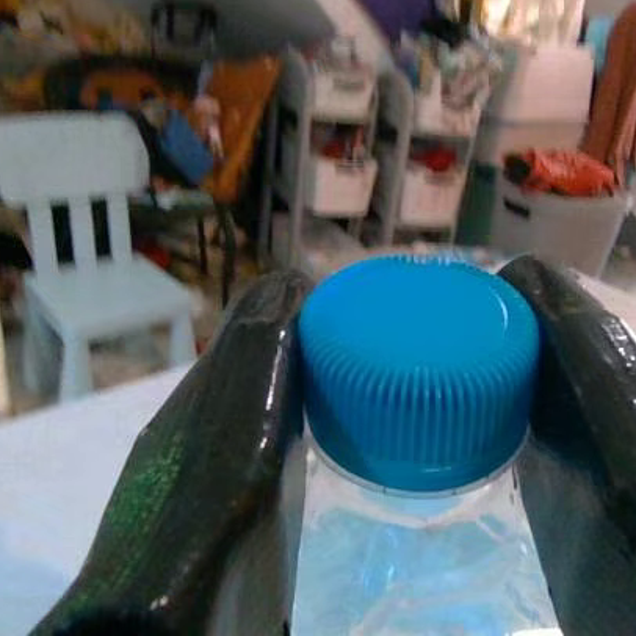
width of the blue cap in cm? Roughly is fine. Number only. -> 3
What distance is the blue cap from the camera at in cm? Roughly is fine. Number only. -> 7
